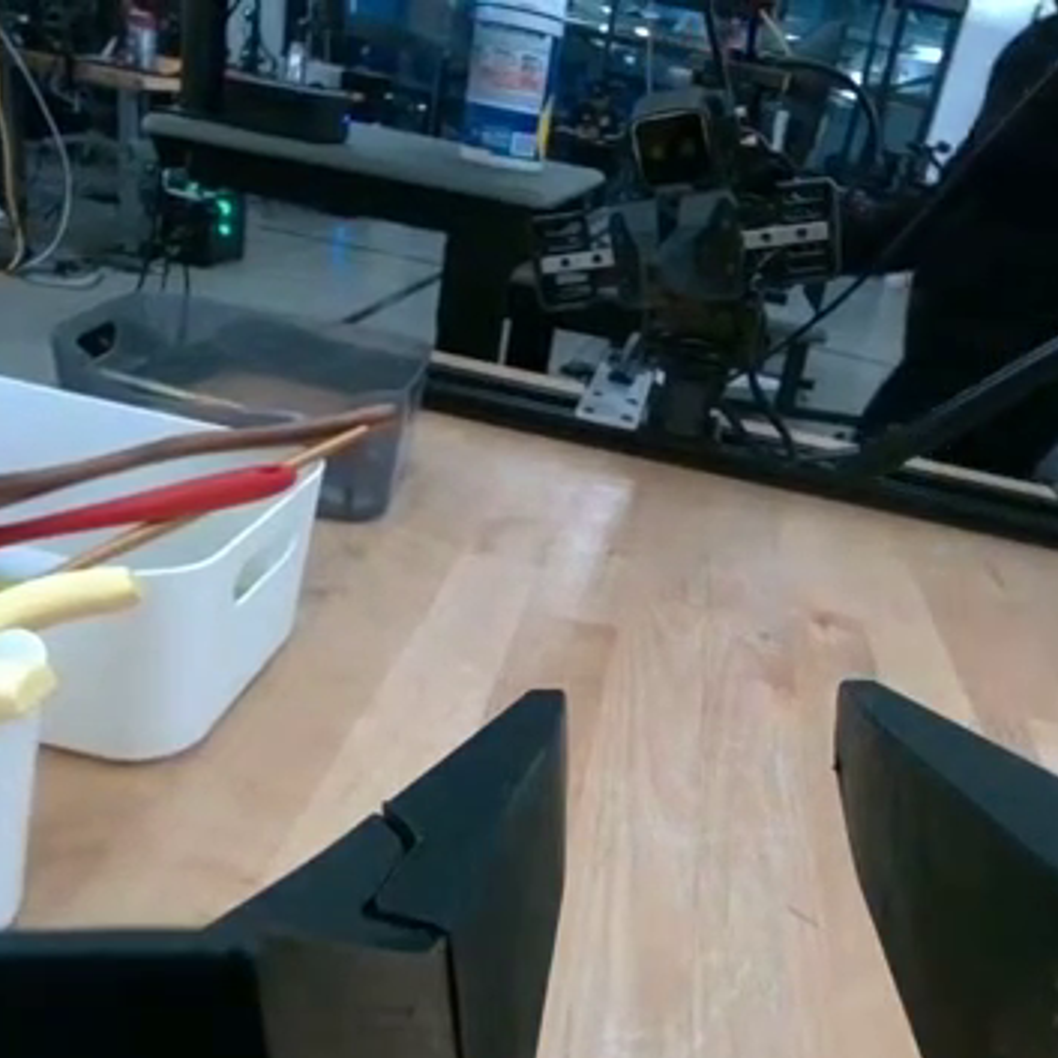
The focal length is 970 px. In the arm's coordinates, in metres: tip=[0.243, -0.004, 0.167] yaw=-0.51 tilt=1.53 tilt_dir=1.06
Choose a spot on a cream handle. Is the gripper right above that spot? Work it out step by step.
Cream handle: pixel (61, 597)
Where the gripper would land: below the picture
Gap right in the picture ≈ -0.150 m
Gap up in the picture ≈ 0.152 m
Picture right, in the arm's axes = (cos(yaw), sin(yaw)) = (cos(-0.51), sin(-0.51)) = (0.873, -0.488)
Picture up, in the arm's axes = (-sin(yaw), cos(yaw)) = (0.488, 0.873)
Move = gap right * picture right + gap up * picture up = -0.150 * (0.873, -0.488) + 0.152 * (0.488, 0.873) = (-0.057, 0.206) m
New position = tip + move = (0.243, -0.004) + (-0.057, 0.206) = (0.186, 0.202) m
Length of the move = sqrt((-0.057)^2 + 0.206^2) = 0.214 m
Lined up (within 0.02 m)? 0.214 >= 0.02, so no
